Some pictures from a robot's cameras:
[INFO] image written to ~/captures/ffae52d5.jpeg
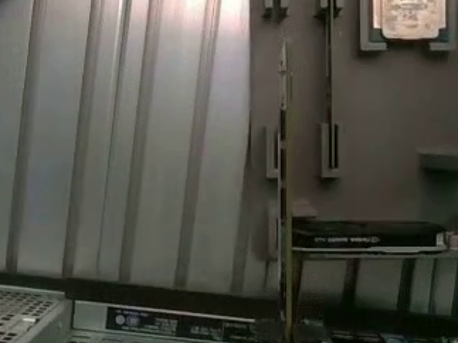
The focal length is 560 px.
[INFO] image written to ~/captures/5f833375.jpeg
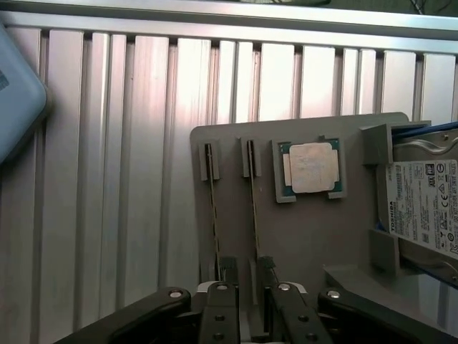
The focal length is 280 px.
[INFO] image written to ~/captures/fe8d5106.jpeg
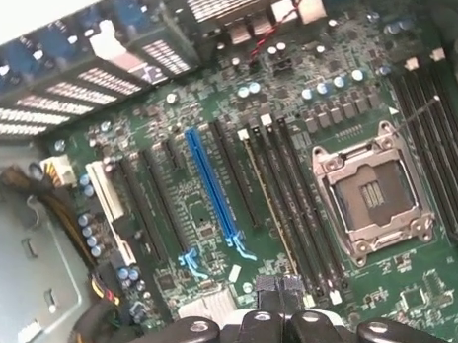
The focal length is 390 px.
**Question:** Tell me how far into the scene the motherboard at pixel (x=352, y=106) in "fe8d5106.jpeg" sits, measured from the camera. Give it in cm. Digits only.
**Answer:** 30.0

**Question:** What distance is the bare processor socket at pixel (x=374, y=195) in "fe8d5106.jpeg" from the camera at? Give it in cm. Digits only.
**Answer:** 30.7

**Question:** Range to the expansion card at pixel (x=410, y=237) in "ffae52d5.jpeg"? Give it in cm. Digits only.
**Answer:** 31.1

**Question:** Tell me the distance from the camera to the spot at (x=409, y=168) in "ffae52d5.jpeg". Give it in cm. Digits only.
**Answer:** 38.0

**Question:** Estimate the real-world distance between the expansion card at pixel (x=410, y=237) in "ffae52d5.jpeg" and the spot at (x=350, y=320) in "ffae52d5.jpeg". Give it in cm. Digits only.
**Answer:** 9.7

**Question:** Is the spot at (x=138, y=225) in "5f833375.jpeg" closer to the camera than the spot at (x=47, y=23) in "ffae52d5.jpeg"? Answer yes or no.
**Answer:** Yes

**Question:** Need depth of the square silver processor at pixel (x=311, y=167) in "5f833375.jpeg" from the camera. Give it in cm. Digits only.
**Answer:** 24.8

